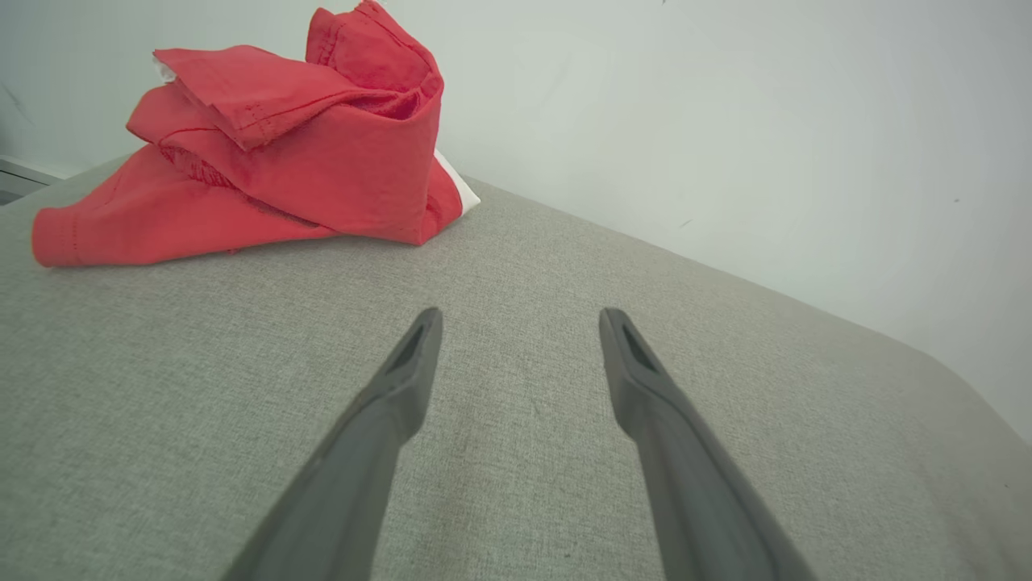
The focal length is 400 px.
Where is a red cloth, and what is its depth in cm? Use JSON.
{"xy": [288, 154], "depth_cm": 21.8}
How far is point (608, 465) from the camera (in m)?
0.207
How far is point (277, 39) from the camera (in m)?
0.487
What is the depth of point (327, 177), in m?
0.227
